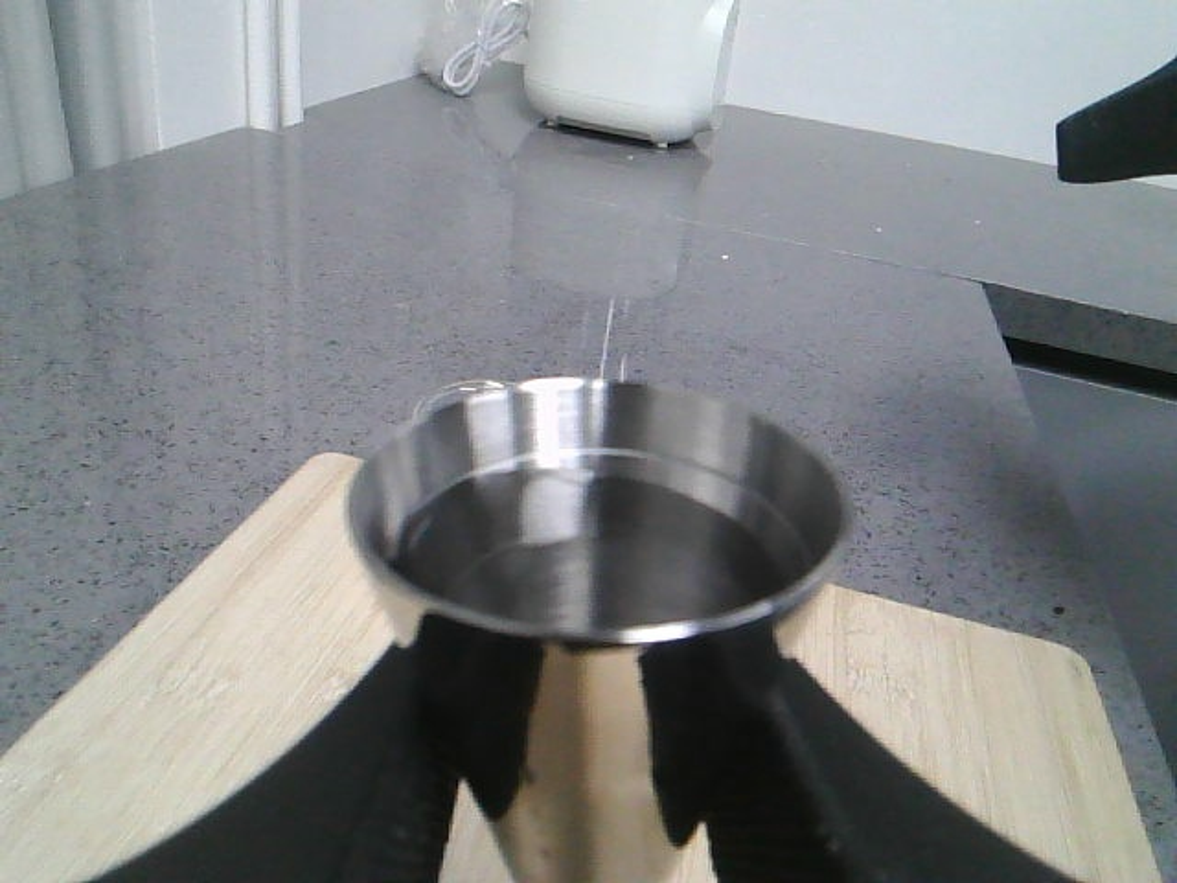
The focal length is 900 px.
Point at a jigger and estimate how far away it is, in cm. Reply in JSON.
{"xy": [591, 550], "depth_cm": 10.9}
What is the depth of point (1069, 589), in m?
0.365
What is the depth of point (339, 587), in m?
0.281
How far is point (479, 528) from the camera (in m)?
0.105
